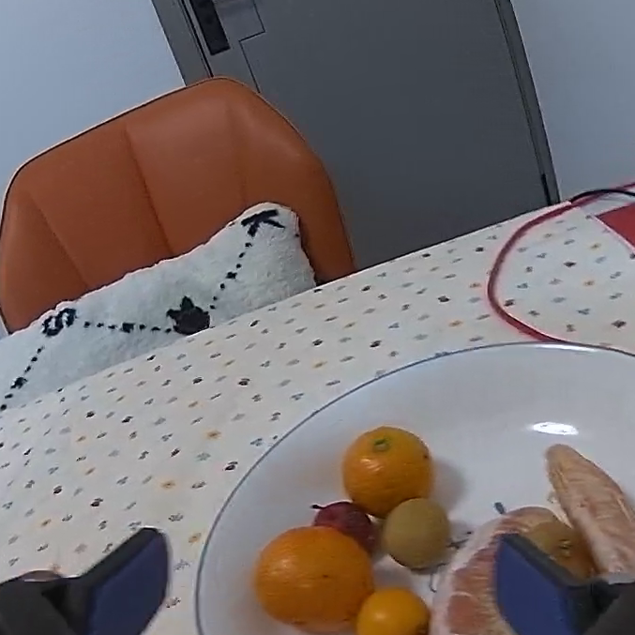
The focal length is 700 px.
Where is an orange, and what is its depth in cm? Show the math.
Location: (389, 465)
Edge pixels: (346, 489), (427, 448)
Apparent size = sqrt((427 - 346)^2 + (489 - 448)^2) = 91 px
Actual size ≈ 3.7 cm
Distance = focal length * actual size / apparent size = 700 * 3.7 / 91 = 28.5 cm
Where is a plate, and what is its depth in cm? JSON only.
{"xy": [488, 410], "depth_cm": 30.6}
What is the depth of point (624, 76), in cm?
123.6
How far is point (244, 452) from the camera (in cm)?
38.5
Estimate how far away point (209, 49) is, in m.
1.635
